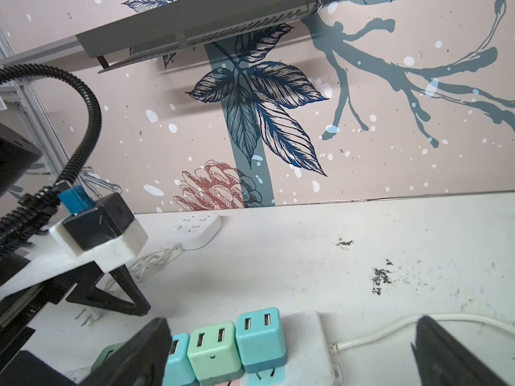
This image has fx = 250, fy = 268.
Prompt: Edge to edge, how wide is the teal plug located at (260, 332)?
A. 6.6 cm
B. 2.5 cm
C. 4.1 cm
Response: C.

Prompt: What's the range from the camera to the teal plug located at (260, 332)?
A. 44.7 cm
B. 5.0 cm
C. 10.4 cm
D. 21.5 cm
Response: D.

